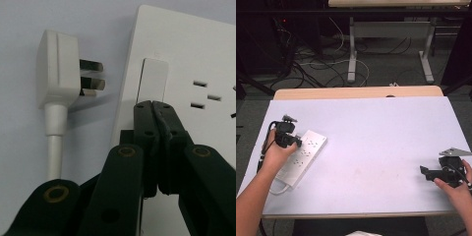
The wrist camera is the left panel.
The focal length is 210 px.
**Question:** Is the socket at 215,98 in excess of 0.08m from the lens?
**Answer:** Yes.

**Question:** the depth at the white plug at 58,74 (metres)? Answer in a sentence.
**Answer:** The camera is separated from the white plug at 58,74 by 0.104m.

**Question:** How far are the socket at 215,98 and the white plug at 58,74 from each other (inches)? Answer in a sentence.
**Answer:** Measured in 3D, the distance from the socket at 215,98 to the white plug at 58,74 is 3.3in.

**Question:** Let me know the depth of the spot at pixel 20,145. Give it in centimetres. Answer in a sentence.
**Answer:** From the lens, the spot at pixel 20,145 is about 13.2cm away.

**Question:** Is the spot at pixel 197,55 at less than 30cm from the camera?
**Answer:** Yes.

